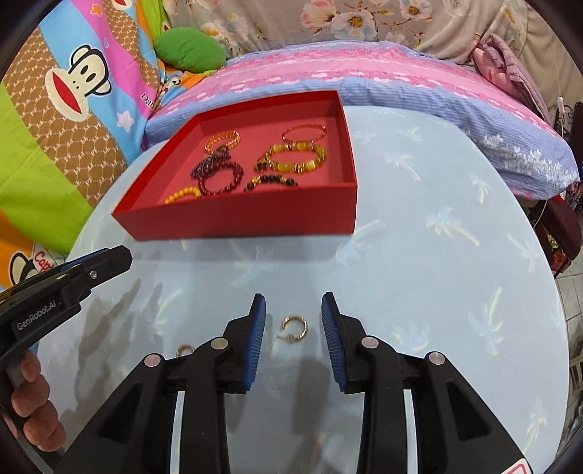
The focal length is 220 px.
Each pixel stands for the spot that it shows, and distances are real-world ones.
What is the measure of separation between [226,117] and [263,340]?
0.341m

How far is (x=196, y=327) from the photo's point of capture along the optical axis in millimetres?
151

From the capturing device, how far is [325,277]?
0.159 metres

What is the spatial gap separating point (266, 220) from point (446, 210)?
163mm

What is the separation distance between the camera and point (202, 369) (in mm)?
62

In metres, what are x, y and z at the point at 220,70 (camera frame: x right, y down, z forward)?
(-0.307, -0.742, 0.707)

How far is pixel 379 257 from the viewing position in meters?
0.159

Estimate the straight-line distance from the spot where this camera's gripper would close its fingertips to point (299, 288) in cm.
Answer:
2.9

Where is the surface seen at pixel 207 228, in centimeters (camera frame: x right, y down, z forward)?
(-7.3, -1.5, 18.5)

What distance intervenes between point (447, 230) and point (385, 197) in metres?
0.066

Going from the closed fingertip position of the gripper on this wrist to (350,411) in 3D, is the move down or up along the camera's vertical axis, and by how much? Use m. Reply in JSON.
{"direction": "down", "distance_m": 0.061}

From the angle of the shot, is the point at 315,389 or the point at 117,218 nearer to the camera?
the point at 315,389

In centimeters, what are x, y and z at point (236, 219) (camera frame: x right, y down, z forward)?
(-4.4, -2.0, 17.2)

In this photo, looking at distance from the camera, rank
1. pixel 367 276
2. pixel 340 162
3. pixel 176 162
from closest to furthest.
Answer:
pixel 367 276, pixel 340 162, pixel 176 162

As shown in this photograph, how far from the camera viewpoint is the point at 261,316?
0.107m

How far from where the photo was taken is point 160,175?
0.253 metres

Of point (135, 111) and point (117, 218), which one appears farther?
point (135, 111)

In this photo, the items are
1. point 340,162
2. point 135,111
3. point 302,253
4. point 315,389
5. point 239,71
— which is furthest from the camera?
point 239,71

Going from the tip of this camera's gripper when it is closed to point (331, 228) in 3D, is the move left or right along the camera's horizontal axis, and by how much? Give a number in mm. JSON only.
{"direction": "right", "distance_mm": 28}

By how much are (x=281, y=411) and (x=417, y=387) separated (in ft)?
0.279

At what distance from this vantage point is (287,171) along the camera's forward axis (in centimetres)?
23.5

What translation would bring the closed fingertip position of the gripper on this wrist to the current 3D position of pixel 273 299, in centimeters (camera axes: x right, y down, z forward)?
(-1.5, 0.1, 2.6)

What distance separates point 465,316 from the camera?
118 mm

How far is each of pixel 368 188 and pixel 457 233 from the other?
0.094 metres

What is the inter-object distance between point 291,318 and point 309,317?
0.039 ft

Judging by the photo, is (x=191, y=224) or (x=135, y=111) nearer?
(x=191, y=224)

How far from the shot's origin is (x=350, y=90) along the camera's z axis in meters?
0.341
